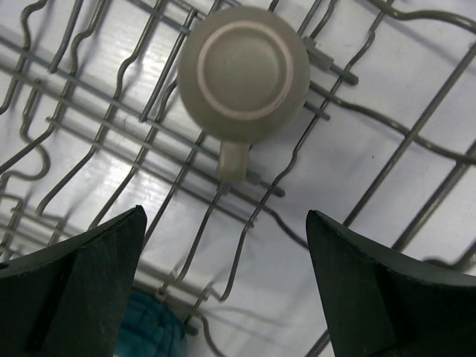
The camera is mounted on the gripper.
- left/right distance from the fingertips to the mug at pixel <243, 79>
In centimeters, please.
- Right by 0.8 centimeters.
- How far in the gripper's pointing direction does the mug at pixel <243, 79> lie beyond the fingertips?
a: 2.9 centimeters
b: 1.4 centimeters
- a
